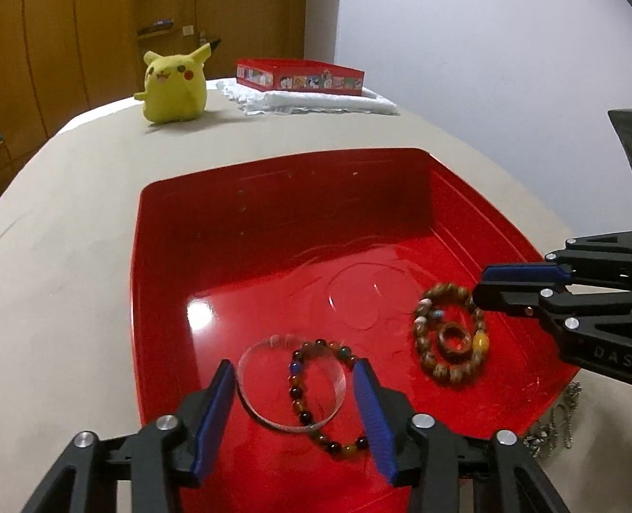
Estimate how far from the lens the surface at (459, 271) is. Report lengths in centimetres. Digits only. 24
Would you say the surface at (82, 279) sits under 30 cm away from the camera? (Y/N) Y
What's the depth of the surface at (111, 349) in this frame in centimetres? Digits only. 15
